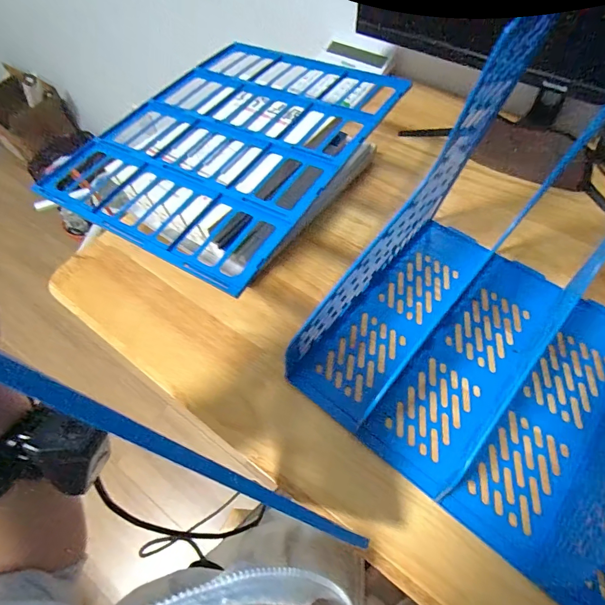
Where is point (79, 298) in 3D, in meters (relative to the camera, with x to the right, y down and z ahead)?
(-0.255, -0.005, 0.432)

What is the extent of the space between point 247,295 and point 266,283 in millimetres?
26

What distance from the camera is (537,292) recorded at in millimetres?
398

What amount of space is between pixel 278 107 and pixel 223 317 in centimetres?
23.7

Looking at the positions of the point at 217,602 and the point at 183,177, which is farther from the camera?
the point at 183,177

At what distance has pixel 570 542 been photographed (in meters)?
0.288

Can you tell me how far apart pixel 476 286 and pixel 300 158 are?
0.227 meters

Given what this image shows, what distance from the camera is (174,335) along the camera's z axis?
15.69 inches

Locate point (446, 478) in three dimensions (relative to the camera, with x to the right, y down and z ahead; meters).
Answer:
(0.119, 0.146, 0.313)

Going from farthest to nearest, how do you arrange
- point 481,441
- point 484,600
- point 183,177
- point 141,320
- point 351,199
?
point 351,199, point 141,320, point 183,177, point 481,441, point 484,600

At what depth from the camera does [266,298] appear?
0.415 m

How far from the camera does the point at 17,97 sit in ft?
4.544

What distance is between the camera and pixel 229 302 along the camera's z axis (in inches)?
16.19

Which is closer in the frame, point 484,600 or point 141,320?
point 484,600

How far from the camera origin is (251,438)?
33.3cm

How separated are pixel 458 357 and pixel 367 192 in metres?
0.238

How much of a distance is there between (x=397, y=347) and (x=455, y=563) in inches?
7.06

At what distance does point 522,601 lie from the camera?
0.272 meters

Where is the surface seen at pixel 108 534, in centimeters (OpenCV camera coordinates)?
(-35.7, 42.8, 69.9)

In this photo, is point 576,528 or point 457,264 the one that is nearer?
point 576,528

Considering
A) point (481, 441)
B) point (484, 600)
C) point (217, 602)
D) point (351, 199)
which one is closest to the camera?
point (217, 602)

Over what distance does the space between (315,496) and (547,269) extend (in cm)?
33.7

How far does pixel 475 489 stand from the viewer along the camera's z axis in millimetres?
308
